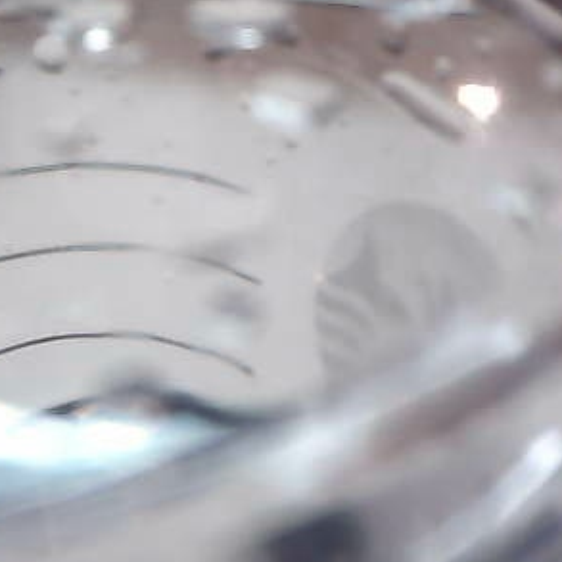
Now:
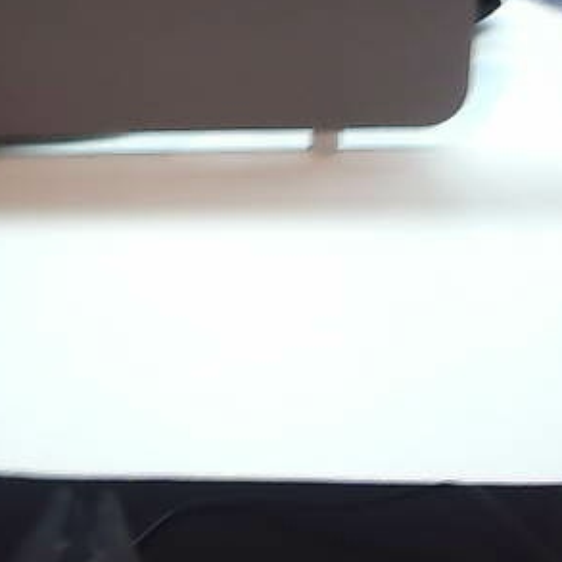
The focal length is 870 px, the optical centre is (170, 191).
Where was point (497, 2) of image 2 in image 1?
out of view
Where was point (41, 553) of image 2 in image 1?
on the gripper
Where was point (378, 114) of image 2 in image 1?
out of view
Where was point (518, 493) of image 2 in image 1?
out of view
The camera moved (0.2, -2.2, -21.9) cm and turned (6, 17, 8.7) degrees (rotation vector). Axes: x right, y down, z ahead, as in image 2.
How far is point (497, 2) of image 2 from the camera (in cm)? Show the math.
Match in image 1: out of view, so can't triangulate
Depth ≈ 91.1 cm
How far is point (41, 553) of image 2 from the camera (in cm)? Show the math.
Match in image 1: it moves with the camera, so can't triangulate
Depth ≈ 8.7 cm
